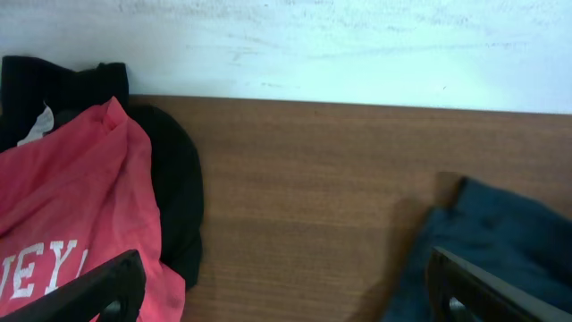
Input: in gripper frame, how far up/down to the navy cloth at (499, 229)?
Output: 10.5 cm down.
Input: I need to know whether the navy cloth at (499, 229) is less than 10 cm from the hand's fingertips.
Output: No.
